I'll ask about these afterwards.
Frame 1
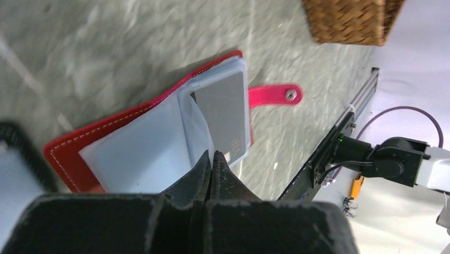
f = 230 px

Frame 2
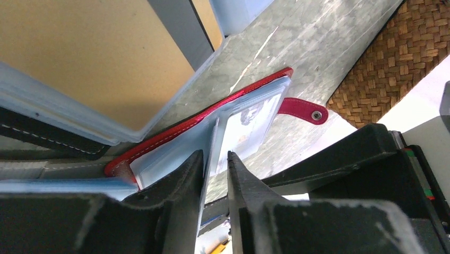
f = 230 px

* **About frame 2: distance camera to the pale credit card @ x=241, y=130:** 18.2 centimeters
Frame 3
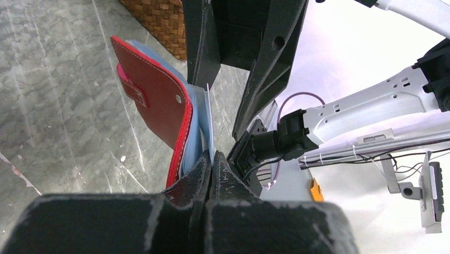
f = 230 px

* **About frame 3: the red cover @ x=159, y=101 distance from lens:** 16.2 centimeters
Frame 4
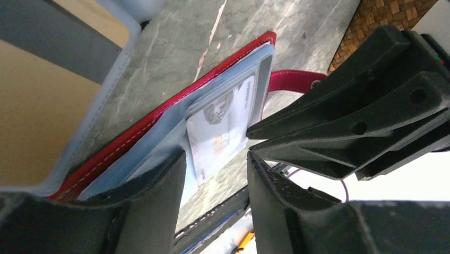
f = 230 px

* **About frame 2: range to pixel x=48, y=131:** 7.7 centimeters
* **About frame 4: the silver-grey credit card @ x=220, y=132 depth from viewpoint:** 15.8 centimeters
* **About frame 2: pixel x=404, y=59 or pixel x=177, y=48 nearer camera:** Pixel x=177, y=48
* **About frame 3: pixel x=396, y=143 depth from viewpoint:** 69.0 centimeters
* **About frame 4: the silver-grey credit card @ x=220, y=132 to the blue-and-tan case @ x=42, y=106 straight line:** 10.9 centimeters
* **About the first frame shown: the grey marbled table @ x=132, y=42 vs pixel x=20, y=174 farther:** The grey marbled table @ x=132, y=42
